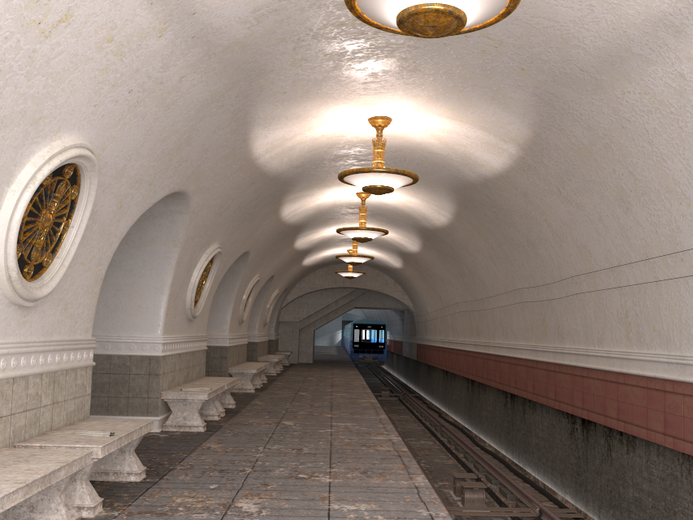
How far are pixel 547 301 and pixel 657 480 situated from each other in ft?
12.7

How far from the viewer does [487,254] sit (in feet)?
43.8

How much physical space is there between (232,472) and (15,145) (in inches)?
145

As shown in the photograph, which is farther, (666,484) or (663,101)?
(666,484)

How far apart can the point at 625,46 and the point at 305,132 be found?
14.7 feet

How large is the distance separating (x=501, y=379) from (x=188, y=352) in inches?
253

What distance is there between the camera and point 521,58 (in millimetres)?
6420

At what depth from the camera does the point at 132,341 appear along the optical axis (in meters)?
9.34

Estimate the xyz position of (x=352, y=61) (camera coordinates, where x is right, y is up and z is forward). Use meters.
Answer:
(0.06, 1.92, 7.04)

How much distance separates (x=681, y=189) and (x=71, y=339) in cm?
535

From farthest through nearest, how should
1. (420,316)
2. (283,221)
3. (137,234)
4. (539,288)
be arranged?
(420,316), (283,221), (539,288), (137,234)

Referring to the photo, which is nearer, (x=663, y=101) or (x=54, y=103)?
(x=54, y=103)

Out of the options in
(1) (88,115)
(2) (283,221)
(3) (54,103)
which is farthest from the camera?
(2) (283,221)

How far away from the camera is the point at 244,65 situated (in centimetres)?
631

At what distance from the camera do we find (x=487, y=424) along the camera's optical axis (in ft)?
51.9

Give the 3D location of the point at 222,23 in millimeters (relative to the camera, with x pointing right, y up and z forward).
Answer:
(-917, 1743, 5394)

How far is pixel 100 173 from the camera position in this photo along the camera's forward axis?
5.75 metres

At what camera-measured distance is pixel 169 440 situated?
8.56 m

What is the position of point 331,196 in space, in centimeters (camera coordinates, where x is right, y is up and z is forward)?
(-29, 122, 1380)

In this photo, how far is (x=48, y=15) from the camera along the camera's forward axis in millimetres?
3925

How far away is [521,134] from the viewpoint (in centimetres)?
802

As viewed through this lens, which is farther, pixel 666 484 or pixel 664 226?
pixel 666 484

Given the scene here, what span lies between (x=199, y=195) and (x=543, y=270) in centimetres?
521
